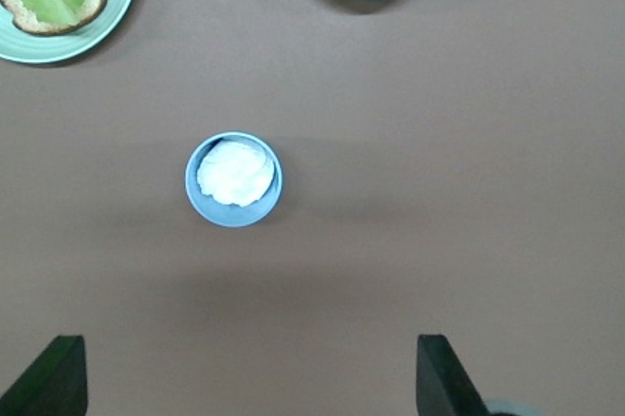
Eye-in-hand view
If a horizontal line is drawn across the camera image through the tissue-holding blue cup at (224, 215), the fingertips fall below it.
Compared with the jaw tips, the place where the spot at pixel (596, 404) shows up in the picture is lower.
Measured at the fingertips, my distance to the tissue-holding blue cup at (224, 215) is 377 mm.
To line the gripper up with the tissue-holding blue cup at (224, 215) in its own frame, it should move 52 mm left and 47 mm down.
